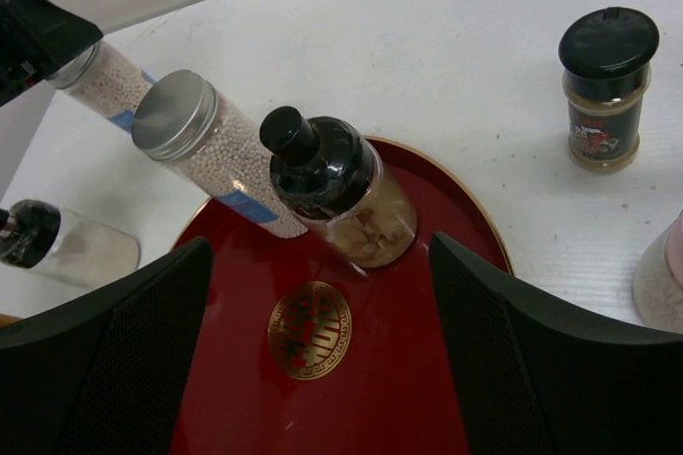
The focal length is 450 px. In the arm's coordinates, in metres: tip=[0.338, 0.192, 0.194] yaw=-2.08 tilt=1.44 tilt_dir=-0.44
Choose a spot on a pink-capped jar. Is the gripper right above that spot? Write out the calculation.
Pink-capped jar: pixel (664, 285)
Going straight down, the gripper lands at: (455, 344)
Gap right in the picture ~ 0.109 m
Gap up in the picture ~ 0.001 m
Picture right, in the arm's axes = (cos(yaw), sin(yaw)) = (cos(-2.08), sin(-2.08)) = (-0.487, -0.873)
Picture up, in the arm's axes = (-sin(yaw), cos(yaw)) = (0.873, -0.487)
Move = gap right * picture right + gap up * picture up = 0.109 * (-0.487, -0.873) + 0.001 * (0.873, -0.487) = (-0.052, -0.096) m
Target = tip + move = (0.338, 0.192) + (-0.052, -0.096) = (0.286, 0.096) m
Distance to move = sqrt((-0.052)**2 + (-0.096)**2) = 0.109 m
Lined up (within 0.02 m)? 0.109 >= 0.02, so no
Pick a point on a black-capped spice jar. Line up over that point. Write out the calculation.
Black-capped spice jar: pixel (608, 47)
Going straight down, the gripper lands at: (455, 344)
Gap right in the picture ~ 0.116 m
Gap up in the picture ~ 0.102 m
Picture right, in the arm's axes = (cos(yaw), sin(yaw)) = (cos(-2.08), sin(-2.08)) = (-0.487, -0.873)
Picture up, in the arm's axes = (-sin(yaw), cos(yaw)) = (0.873, -0.487)
Move = gap right * picture right + gap up * picture up = 0.116 * (-0.487, -0.873) + 0.102 * (0.873, -0.487) = (0.033, -0.151) m
Target = tip + move = (0.338, 0.192) + (0.033, -0.151) = (0.371, 0.041) m
Distance to move = sqrt(0.033**2 + (-0.151)**2) = 0.155 m
Already lined up (within 0.02 m)? 0.155 >= 0.02, so no
